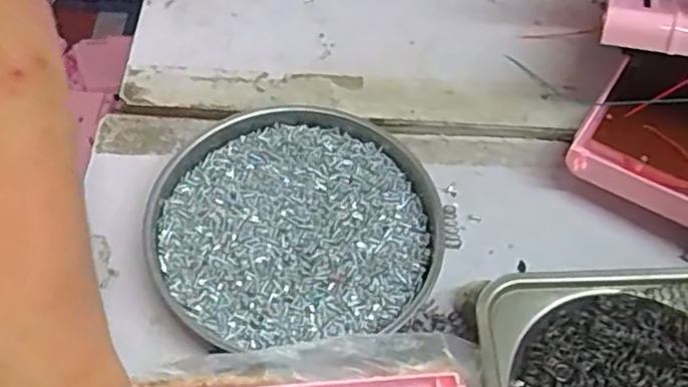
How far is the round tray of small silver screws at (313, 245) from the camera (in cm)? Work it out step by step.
Endpoints: (144, 229), (443, 229)
Physical size ≈ 14.5 cm
Size in the image = 443 − 144 = 299 px
Focal length ≈ 700 px
Depth = focal length × physical size ÷ size in the image = 700 × 14.5 ÷ 299 = 33.9 cm
